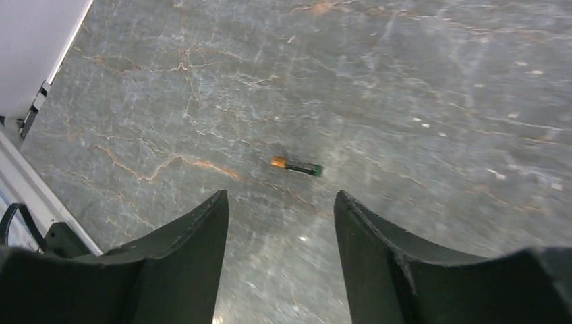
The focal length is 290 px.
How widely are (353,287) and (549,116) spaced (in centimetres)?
19.1

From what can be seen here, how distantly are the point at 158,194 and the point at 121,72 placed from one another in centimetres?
15.0

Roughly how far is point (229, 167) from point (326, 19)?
157 mm

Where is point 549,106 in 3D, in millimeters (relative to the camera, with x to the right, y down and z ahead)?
(178, -38, 194)

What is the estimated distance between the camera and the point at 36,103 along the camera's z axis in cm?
40.7

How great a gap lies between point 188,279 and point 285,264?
0.576 feet

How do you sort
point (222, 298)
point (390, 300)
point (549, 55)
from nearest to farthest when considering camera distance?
point (390, 300) < point (549, 55) < point (222, 298)

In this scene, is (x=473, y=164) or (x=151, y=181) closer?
(x=473, y=164)

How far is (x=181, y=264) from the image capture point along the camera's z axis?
0.08 meters

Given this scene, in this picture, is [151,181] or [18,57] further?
[18,57]

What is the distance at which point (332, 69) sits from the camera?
0.809 feet

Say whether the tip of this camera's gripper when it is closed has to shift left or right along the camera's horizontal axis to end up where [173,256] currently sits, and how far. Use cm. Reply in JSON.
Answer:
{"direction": "left", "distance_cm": 2.7}

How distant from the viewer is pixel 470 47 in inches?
8.36

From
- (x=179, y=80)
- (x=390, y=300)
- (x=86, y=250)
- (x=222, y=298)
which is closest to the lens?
(x=390, y=300)

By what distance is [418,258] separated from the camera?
0.07 meters

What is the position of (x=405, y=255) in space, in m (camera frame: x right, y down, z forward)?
(0.029, 0.022, 0.070)

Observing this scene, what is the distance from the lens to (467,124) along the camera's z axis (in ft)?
0.69

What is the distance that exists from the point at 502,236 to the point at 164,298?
222mm

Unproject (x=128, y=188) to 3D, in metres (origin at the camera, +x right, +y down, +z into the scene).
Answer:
(-0.169, 0.028, 0.315)

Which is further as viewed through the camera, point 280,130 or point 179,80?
point 179,80

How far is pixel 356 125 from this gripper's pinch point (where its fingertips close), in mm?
116

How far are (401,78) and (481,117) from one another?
0.208 feet

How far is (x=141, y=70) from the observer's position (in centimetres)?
31.9

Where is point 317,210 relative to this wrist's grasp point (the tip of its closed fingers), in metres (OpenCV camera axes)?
(0.029, 0.023, 0.094)

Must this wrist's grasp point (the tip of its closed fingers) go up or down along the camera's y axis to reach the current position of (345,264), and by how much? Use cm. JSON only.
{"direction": "down", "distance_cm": 2.6}

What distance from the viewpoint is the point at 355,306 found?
0.343 ft

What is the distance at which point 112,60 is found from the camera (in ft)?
1.10
